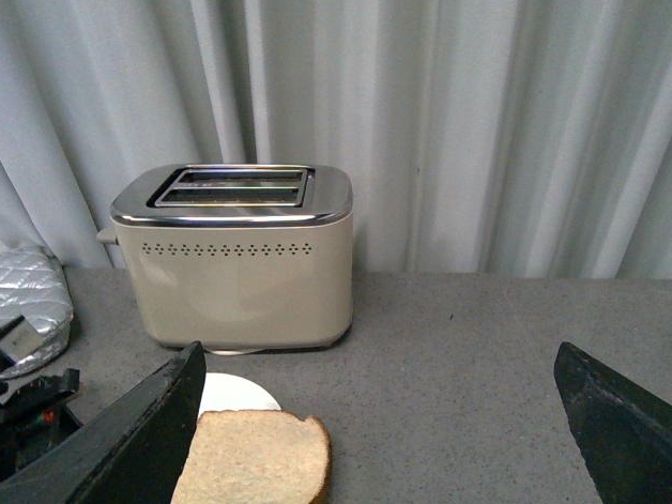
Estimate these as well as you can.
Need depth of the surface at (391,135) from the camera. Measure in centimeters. 57.8 cm.
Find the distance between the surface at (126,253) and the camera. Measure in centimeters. 43.6 cm.
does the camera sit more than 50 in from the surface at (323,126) No.
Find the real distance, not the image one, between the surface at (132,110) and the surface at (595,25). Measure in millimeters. 563 mm.
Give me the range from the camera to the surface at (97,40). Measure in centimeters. 50.6 cm.
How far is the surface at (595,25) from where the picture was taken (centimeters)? 48.1 cm.
